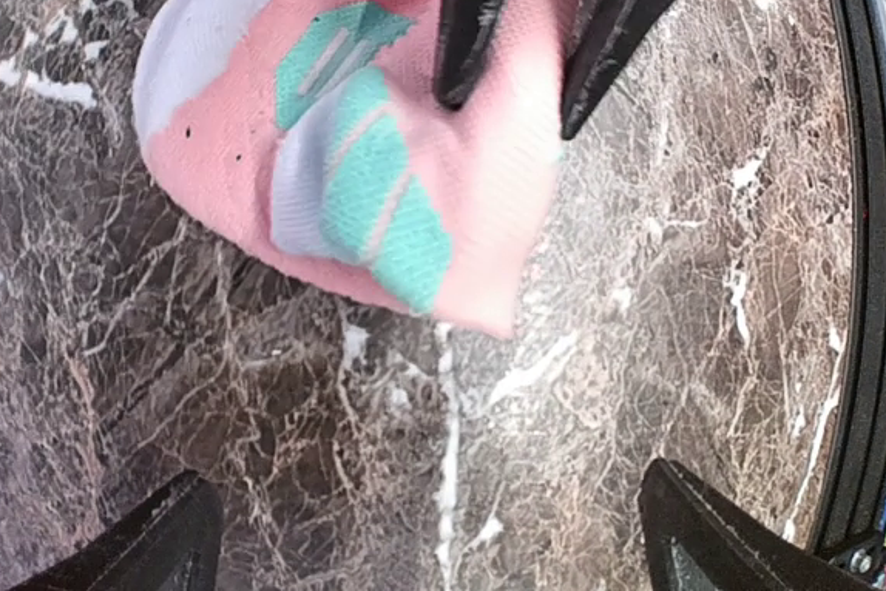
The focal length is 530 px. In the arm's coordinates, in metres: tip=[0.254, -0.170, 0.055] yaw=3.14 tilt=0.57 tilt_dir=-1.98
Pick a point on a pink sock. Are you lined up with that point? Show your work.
Pink sock: at (290, 124)
Spot straight below the gripper: (392, 440)
Error right in the image ≈ -0.026 m
Error up in the image ≈ 0.080 m
Image right, in the arm's axes = (cos(yaw), sin(yaw)) = (cos(3.14), sin(3.14)) = (-1.000, 0.002)
Image up, in the arm's axes = (-sin(yaw), cos(yaw)) = (-0.002, -1.000)
Move = error right · image right + error up · image up = -0.026 · (-1.000, 0.002) + 0.080 · (-0.002, -1.000) = (0.026, -0.080) m
New position = tip + move = (0.254, -0.170) + (0.026, -0.080) = (0.280, -0.250) m
Length of the move = √(0.026² + (-0.080)²) = 0.084 m
Lined up (within 0.02 m)? 0.084 ≥ 0.02, so no
